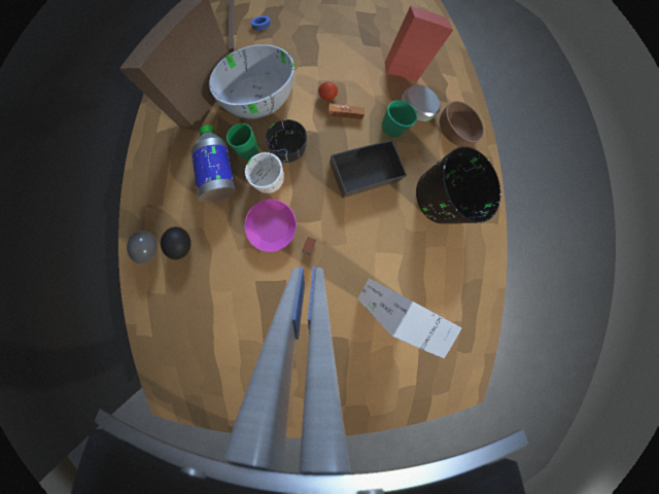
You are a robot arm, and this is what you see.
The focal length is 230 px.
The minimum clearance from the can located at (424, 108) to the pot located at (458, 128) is 0.01 metres.
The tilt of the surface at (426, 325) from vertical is 90 deg.
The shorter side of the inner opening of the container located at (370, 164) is 0.07 metres.
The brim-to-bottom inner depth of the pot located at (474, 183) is 0.11 metres.
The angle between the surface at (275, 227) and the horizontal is 0 deg.
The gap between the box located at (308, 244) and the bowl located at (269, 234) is 0.02 metres.
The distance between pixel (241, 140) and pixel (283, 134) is 0.08 metres.
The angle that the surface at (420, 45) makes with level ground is 90 deg.
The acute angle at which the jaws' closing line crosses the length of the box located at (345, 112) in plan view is 3 deg.
